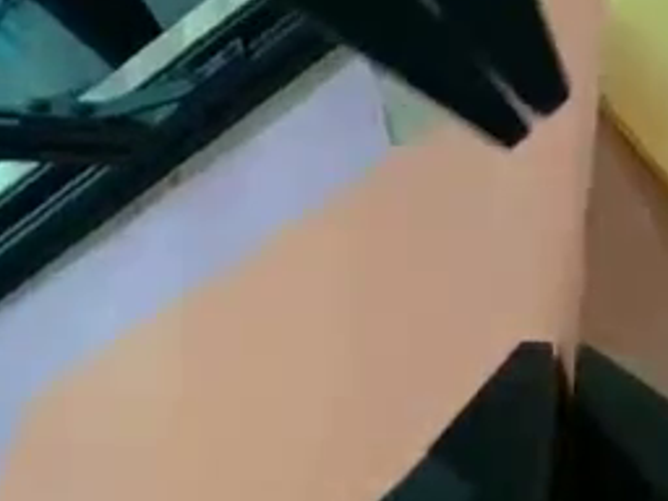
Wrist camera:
In the comparison between the spot at 562,395 and the orange sheet at 332,384, the closer to the camera is the spot at 562,395.
The real-world distance between the orange sheet at 332,384 and the spot at 562,395 is approximately 19.4 centimeters.
Of the two, the spot at 254,105 and the spot at 403,197, the farther is the spot at 254,105.
From the lens, the spot at 653,90 is about 26.4 centimeters away.
